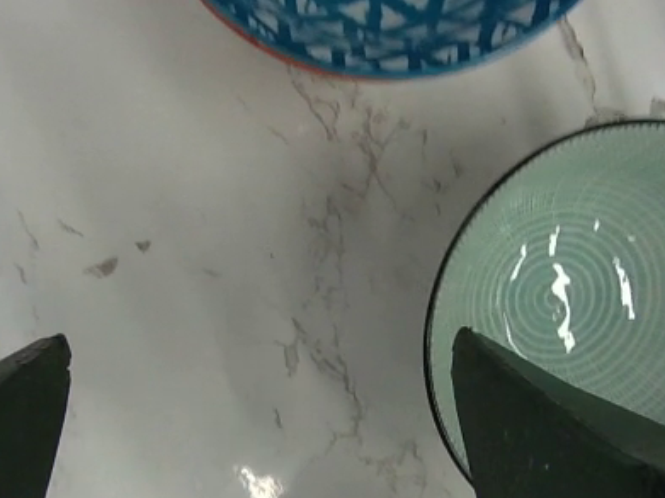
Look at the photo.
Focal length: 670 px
[request] Quick one: depth of the spot at 475,342?
A) 0.044 m
B) 0.078 m
C) 0.247 m
D) 0.139 m
[reply] D) 0.139 m
[request] I need the actual distance from the spot at 475,342 to the spot at 587,34, not the on-screen one.
A) 0.232 m
B) 0.140 m
[reply] B) 0.140 m
[request] What distance is the spot at 347,131 from the camera at?
A) 0.153 m
B) 0.220 m
[reply] B) 0.220 m
[request] How far away from the viewer does the spot at 587,34 sit?
A) 0.112 m
B) 0.231 m
[reply] B) 0.231 m
[request] How far into the scene is the spot at 60,136, counting from the camera?
A) 0.205 m
B) 0.119 m
C) 0.070 m
[reply] A) 0.205 m
[request] I'd like the distance from the camera to the spot at 94,198.
A) 0.125 m
B) 0.208 m
C) 0.346 m
D) 0.075 m
[reply] B) 0.208 m
[request] depth from camera for the spot at 315,466
A) 0.226 m
B) 0.474 m
[reply] A) 0.226 m
